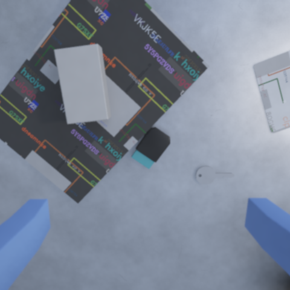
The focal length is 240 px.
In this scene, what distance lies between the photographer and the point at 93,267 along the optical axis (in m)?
0.349

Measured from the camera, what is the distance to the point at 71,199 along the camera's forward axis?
32.3cm

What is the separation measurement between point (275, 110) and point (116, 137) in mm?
191

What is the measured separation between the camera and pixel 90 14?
260 millimetres

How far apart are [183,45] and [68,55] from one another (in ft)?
0.408

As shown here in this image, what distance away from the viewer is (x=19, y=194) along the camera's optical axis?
321 mm

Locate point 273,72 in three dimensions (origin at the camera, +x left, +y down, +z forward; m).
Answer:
(-0.146, -0.083, 0.287)

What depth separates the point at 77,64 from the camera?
0.803 feet

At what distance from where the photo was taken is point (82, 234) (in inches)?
13.22

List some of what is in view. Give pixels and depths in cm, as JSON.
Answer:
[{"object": "box", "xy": [83, 83], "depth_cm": 24.9}, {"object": "card", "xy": [285, 90], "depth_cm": 29.2}, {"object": "plug", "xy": [151, 146], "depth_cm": 29.9}, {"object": "book", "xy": [133, 86], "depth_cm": 27.8}]

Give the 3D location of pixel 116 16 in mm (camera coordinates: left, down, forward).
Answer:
(32, -138, 261)

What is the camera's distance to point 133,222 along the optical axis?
0.332 meters

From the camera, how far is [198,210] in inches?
12.94
